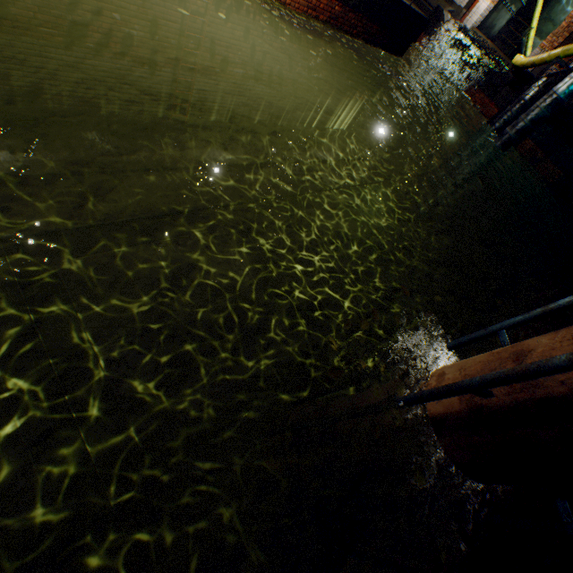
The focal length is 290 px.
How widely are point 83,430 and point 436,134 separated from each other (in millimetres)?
18067

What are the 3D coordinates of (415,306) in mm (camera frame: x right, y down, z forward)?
(4533, 706, 10039)

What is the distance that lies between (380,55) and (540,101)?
232 inches

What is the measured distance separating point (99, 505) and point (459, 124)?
18.5 m

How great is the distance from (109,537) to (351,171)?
13371 mm

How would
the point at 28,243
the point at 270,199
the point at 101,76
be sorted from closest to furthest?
the point at 28,243, the point at 101,76, the point at 270,199

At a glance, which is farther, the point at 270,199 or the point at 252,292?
the point at 270,199

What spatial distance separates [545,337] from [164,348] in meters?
5.81

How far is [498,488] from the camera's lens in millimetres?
3760

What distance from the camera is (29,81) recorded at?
5.41m

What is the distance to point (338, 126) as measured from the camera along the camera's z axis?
12266 millimetres

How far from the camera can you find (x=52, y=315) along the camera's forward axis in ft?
16.5

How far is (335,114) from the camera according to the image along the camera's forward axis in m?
11.4

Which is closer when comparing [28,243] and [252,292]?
[28,243]

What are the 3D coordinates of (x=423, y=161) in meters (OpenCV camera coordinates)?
(7.47, -6.79, 15.57)

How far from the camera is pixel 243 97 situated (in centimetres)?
834

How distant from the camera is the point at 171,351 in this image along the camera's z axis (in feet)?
19.2

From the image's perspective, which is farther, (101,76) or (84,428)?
(101,76)

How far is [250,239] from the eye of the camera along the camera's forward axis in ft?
26.7

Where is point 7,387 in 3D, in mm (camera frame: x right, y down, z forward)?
(-4259, 1538, 4375)

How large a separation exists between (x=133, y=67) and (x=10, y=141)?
288 centimetres

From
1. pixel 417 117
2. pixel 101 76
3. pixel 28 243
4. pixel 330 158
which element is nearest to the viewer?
pixel 28 243

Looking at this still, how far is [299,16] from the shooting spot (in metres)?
7.01
